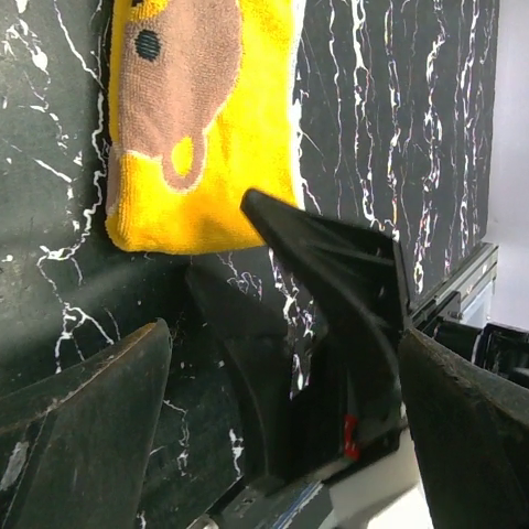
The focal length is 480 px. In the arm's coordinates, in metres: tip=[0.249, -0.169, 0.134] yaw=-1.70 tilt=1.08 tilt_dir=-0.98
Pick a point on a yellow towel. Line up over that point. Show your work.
Yellow towel: pixel (200, 98)
Where the gripper would land: (70, 271)
Offset right in the image ≈ 0.069 m
Offset up in the image ≈ 0.079 m
Image right, in the arm's axes = (cos(yaw), sin(yaw)) = (cos(-1.70), sin(-1.70)) = (-0.129, -0.992)
Image up, in the arm's axes = (-sin(yaw), cos(yaw)) = (0.992, -0.129)
Move = offset right · image right + offset up · image up = 0.069 · (-0.129, -0.992) + 0.079 · (0.992, -0.129) = (0.069, -0.079) m
Target = tip + move = (0.249, -0.169) + (0.069, -0.079) = (0.318, -0.248) m
Distance to move = √(0.069² + (-0.079)²) = 0.105 m
Lined up before moving (within 0.02 m)? 0.105 ≥ 0.02, so no
